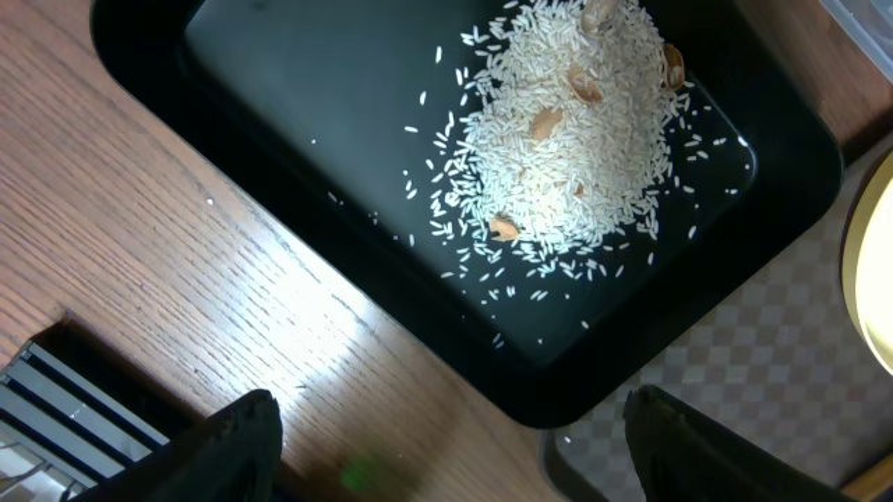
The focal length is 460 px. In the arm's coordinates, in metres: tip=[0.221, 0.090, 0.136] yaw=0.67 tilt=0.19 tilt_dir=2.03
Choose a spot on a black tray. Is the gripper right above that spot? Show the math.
Black tray: at (324, 63)
Going straight down, the gripper lands at: (437, 241)
Offset right in the picture ≈ -0.052 m
Offset up in the picture ≈ 0.086 m
Picture right, in the arm's axes = (cos(yaw), sin(yaw)) = (cos(0.67), sin(0.67)) = (0.784, 0.621)
Picture up, in the arm's axes = (-sin(yaw), cos(yaw)) = (-0.621, 0.784)
Move = offset right × picture right + offset up × picture up = -0.052 × (0.784, 0.621) + 0.086 × (-0.621, 0.784) = (-0.094, 0.035) m
New position = tip + move = (0.221, 0.090) + (-0.094, 0.035) = (0.127, 0.125) m
Distance to move = √((-0.094)² + 0.035²) = 0.100 m
Lined up (within 0.02 m)? 0.100 ≥ 0.02, so no
